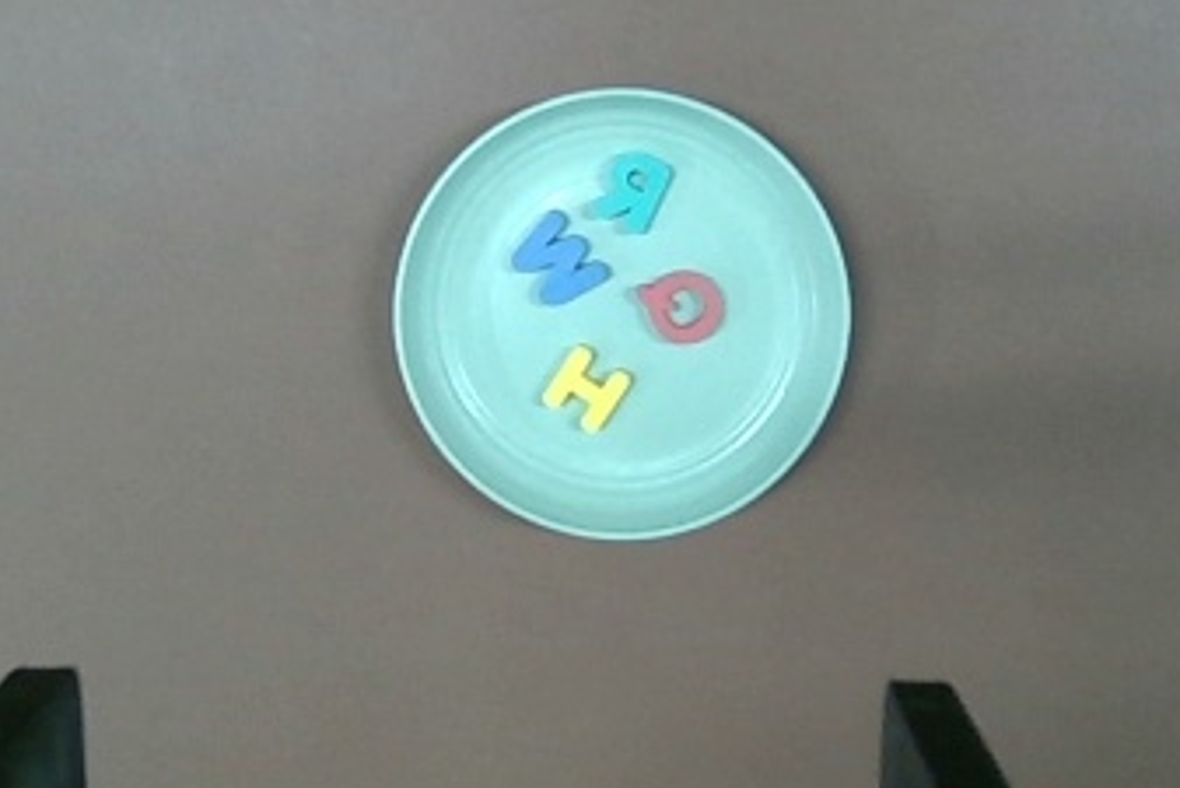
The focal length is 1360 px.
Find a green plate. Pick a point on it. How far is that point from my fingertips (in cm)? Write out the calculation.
Where the fingertips would meet: pixel (486, 749), depth ~ 16.4 cm
Green plate: pixel (635, 229), depth ~ 61.2 cm
Forward = object depth - fingertip depth = 61.2 - 16.4 = 44.8 cm
Right of the fingertips ~ 3.9 cm
Down from the fingertips ~ -6.5 cm
Total distance = sqrt(forward**2 + right**2 + down**2) = sqrt(44.8**2 + 3.9**2 + (-6.5)**2) = 45.4 cm
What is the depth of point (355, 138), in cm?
62.1
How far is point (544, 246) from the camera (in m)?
0.614
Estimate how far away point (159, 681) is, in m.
0.651
